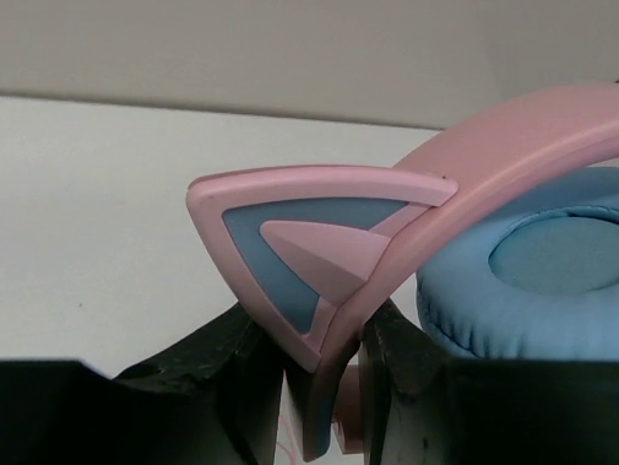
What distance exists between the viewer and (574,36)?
2.053 feet

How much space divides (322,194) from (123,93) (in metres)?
0.557

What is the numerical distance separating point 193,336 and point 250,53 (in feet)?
1.665

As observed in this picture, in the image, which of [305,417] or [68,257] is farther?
[68,257]

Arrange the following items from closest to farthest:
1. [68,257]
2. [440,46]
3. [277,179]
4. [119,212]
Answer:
[277,179] → [68,257] → [119,212] → [440,46]

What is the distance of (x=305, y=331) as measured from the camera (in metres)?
0.109

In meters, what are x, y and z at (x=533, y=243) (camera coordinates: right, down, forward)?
(0.061, 0.003, 0.127)

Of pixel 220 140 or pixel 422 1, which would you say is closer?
pixel 422 1

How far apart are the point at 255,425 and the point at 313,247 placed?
0.120ft

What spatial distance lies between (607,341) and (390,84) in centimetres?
60.7

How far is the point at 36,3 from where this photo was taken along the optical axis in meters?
0.437

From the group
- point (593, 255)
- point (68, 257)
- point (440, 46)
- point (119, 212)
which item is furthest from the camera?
point (440, 46)

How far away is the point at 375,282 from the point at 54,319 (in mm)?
465

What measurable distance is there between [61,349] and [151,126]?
275mm

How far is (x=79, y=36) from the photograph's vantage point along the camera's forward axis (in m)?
0.481

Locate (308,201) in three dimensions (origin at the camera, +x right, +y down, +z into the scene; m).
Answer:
(0.000, -0.006, 0.092)

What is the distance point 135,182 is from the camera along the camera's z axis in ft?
1.858

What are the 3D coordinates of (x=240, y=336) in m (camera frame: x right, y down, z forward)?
(-0.013, 0.020, 0.096)

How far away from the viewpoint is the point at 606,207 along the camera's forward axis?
0.125 m

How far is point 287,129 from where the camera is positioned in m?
0.686

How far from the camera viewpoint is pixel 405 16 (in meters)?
0.537

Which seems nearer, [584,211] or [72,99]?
[584,211]

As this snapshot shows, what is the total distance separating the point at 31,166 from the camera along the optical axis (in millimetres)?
526
